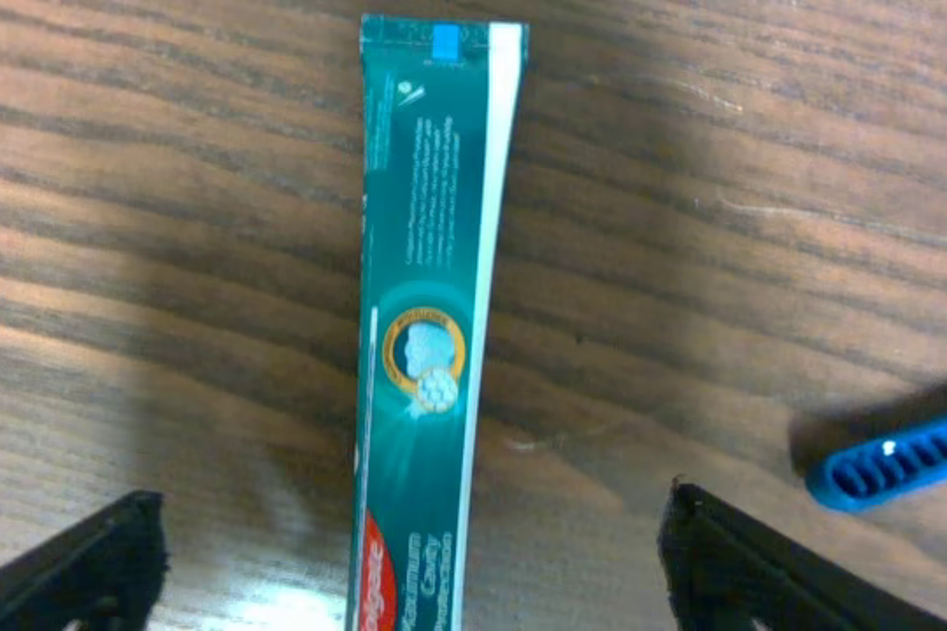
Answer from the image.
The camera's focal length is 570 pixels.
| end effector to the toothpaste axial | 5.0 cm |
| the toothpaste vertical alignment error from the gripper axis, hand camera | 6.7 cm up |
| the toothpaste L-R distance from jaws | 0.9 cm right |
